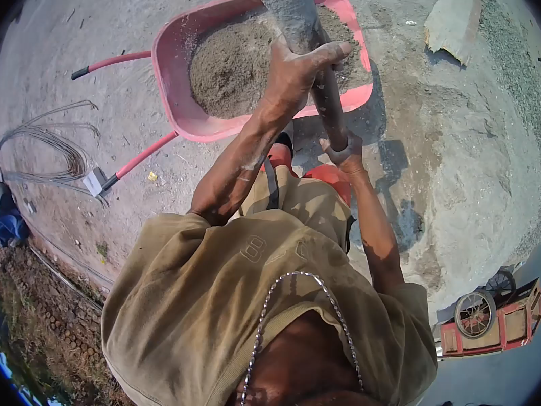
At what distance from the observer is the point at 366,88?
0.69 m

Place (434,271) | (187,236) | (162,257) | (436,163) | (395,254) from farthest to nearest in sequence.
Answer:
(436,163), (434,271), (395,254), (187,236), (162,257)

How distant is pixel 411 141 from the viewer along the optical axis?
1058 mm

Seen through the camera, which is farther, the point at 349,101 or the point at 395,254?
the point at 349,101

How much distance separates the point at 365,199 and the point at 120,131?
150.6 cm

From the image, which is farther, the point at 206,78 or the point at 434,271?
the point at 434,271

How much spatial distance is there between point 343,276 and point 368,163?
3.495ft

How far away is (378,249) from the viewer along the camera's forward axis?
1.233 feet

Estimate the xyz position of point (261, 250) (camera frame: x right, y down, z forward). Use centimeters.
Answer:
(-1.2, 6.1, 26.5)

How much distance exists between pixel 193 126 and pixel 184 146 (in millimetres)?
490

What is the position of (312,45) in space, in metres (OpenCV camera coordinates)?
(0.039, -0.149, 0.153)

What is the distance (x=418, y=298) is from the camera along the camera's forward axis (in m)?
0.25

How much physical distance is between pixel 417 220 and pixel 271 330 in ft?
4.27

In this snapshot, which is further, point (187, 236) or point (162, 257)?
point (187, 236)

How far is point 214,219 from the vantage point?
304 mm

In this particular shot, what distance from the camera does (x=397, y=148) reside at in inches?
42.82

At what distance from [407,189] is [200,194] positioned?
4.077 feet

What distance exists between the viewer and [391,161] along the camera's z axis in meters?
1.11

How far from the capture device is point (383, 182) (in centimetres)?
114.7

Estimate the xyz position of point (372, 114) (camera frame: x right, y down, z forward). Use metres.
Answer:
(0.616, -0.537, 1.075)

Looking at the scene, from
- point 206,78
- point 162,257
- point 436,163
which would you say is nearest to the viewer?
point 162,257

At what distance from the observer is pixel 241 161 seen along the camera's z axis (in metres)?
0.25

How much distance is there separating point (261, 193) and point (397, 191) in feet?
3.33
